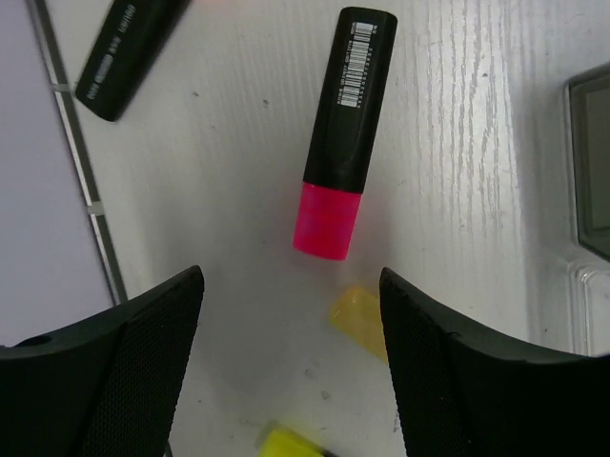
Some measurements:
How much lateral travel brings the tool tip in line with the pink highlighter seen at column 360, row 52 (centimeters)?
right 2.8
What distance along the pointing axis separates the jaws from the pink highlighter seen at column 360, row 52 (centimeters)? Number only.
7.0
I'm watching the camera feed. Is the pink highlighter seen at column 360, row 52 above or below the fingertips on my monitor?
above
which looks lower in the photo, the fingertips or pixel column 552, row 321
pixel column 552, row 321
